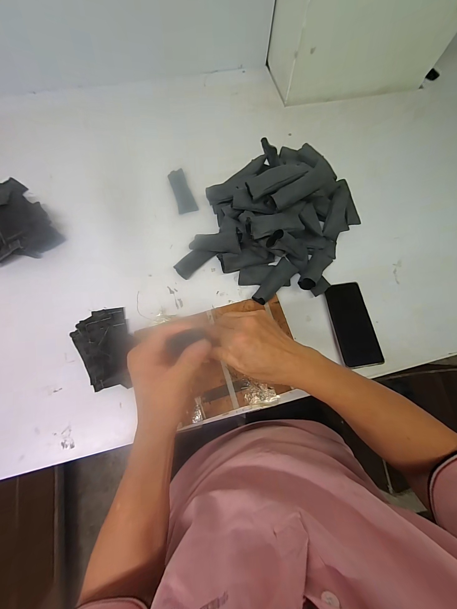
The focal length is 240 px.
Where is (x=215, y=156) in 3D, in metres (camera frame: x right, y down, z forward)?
(-0.031, -0.350, 0.565)

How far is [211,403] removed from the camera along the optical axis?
15.77 inches

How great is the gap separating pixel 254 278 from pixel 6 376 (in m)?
0.471

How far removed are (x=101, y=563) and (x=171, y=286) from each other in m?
0.374

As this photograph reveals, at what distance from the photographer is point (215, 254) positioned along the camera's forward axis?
48.8cm

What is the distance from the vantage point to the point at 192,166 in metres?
0.557

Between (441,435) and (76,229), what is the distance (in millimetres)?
671

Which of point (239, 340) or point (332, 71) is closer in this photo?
point (239, 340)

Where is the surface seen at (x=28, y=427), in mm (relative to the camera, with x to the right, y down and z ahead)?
(-325, 200, 387)

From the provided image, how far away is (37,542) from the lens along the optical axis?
2.523 feet

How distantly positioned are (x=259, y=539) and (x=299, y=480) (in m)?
0.068

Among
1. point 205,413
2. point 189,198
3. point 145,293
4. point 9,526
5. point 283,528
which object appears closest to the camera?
point 283,528

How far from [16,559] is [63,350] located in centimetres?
78.9

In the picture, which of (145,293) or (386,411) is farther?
(145,293)

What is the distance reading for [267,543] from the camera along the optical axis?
0.693ft

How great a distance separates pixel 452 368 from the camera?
71.2 centimetres

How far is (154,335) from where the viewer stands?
21.7 cm

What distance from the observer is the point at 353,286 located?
1.560 ft

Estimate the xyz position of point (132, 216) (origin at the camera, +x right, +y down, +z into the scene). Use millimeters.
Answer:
(-209, -193, 519)

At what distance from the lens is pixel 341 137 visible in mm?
589

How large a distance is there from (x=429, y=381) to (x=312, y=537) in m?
0.854

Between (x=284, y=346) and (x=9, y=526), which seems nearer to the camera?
(x=284, y=346)

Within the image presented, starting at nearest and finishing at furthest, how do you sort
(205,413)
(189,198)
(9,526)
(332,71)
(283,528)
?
(283,528)
(205,413)
(189,198)
(332,71)
(9,526)
